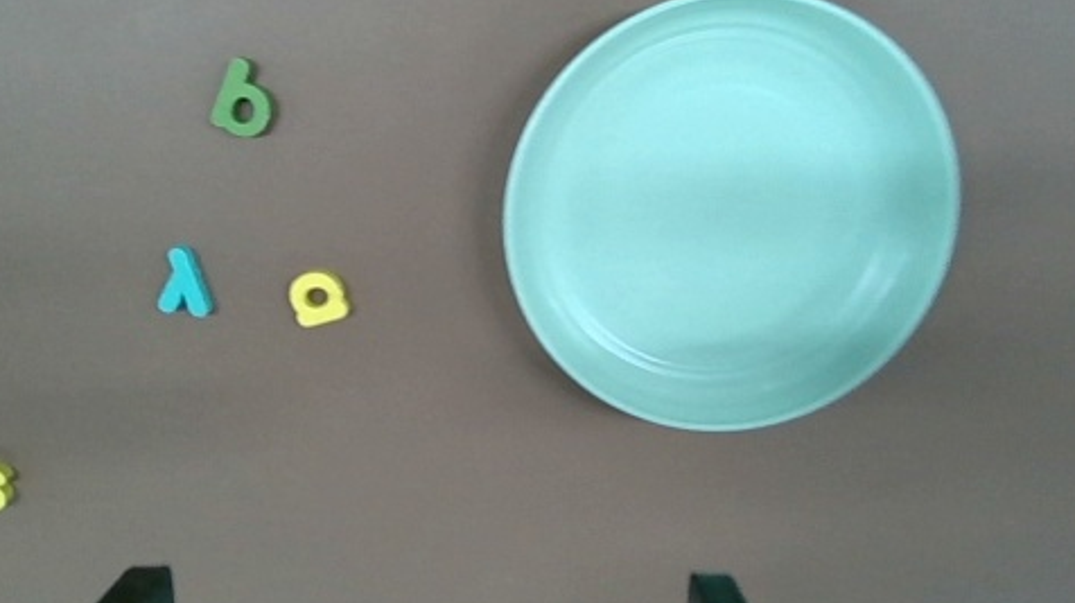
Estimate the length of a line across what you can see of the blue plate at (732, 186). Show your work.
Real size: about 19.8 cm
Edge pixels: (504, 208), (956, 208)
Size in pixels = 956 - 504 = 452 px
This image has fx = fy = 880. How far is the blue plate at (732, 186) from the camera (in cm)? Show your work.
Distance = focal length * real size / size in pixels = 880 * 19.8 / 452 = 38.5 cm
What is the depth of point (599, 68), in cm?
37.7
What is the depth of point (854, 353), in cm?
40.7
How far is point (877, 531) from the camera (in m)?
0.45
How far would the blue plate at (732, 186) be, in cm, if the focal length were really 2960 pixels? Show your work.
Distance = focal length * real size / size in pixels = 2960 * 19.8 / 452 = 129.7 cm
